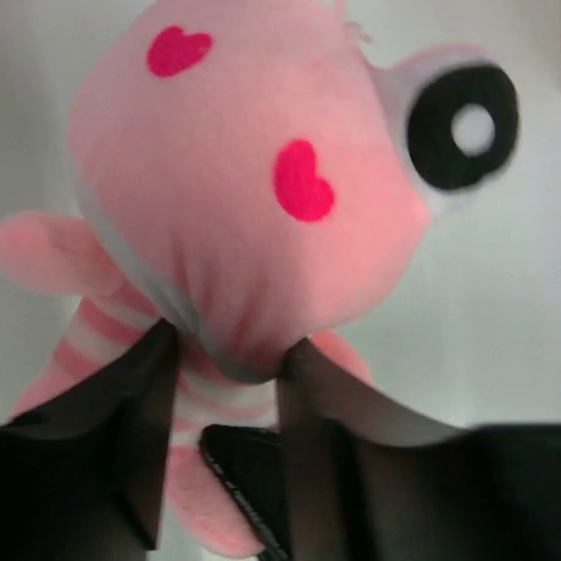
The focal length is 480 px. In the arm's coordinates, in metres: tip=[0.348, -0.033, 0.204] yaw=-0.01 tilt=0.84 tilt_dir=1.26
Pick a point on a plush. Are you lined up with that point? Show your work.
Plush: pixel (265, 176)
Going straight down, the gripper lands at: (223, 330)
Error right in the picture ≈ 0.002 m
Error up in the picture ≈ 0.045 m
Picture right, in the arm's axes = (cos(yaw), sin(yaw)) = (cos(-0.01), sin(-0.01)) = (1.000, -0.010)
Picture up, in the arm's axes = (-sin(yaw), cos(yaw)) = (0.010, 1.000)
Move = error right × picture right + error up × picture up = 0.002 × (1.000, -0.010) + 0.045 × (0.010, 1.000) = (0.002, 0.045) m
Target = tip + move = (0.348, -0.033) + (0.002, 0.045) = (0.350, 0.012) m
Distance to move = √(0.002² + 0.045²) = 0.045 m
Lined up (within 0.02 m)? 0.045 ≥ 0.02, so no
